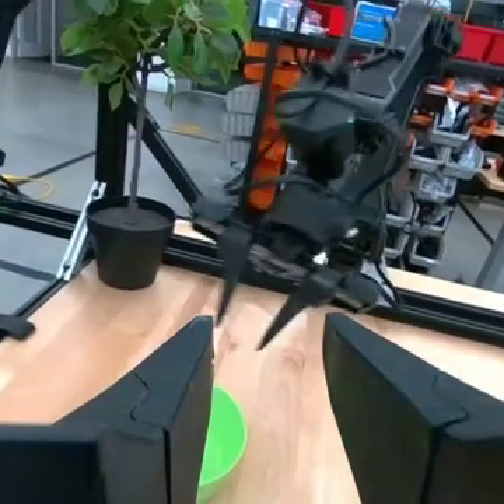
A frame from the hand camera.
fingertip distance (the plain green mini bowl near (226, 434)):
12 in.
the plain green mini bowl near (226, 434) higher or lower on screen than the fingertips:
Lower.
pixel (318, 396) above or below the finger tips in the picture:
Below.
